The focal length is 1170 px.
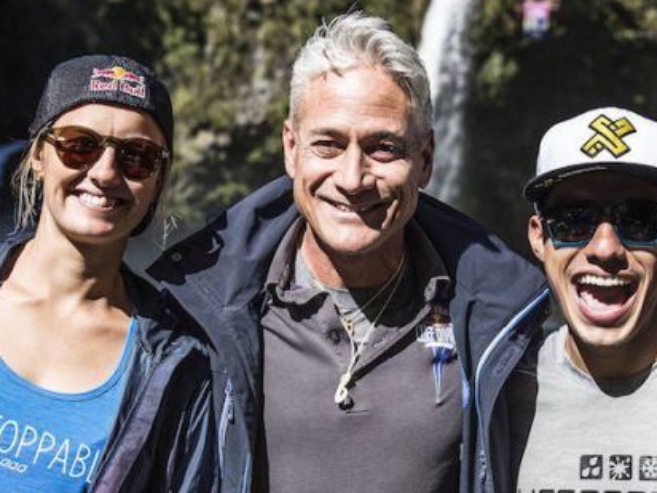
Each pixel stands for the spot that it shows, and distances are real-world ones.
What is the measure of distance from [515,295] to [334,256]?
358mm

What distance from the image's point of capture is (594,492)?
6.49ft

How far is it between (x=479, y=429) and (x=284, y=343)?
16.2 inches

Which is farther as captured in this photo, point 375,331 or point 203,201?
point 203,201

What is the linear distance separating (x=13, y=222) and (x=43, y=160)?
349 mm

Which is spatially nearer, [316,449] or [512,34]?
[316,449]

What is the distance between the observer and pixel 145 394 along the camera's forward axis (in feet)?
6.97

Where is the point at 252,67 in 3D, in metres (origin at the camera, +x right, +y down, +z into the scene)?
(-1.69, -3.97, 26.56)

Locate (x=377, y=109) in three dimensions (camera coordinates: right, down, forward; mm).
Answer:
(91, -253, 2194)

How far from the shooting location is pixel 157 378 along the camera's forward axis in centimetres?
214

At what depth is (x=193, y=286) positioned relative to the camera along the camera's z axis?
2250 millimetres

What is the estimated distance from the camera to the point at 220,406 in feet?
7.18

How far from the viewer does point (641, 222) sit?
202 centimetres

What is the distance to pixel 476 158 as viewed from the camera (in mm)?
25822

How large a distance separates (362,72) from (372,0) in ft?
74.2

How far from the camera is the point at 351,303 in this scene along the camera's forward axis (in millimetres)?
2290

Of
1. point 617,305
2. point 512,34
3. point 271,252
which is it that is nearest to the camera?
point 617,305

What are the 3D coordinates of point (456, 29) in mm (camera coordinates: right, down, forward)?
(2547, -4275, 23514)

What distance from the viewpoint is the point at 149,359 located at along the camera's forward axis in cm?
217

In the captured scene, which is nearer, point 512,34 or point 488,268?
point 488,268

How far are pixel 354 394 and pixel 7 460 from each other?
64 cm

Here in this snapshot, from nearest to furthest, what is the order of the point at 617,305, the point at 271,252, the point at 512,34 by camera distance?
1. the point at 617,305
2. the point at 271,252
3. the point at 512,34

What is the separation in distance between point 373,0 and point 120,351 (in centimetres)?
2280
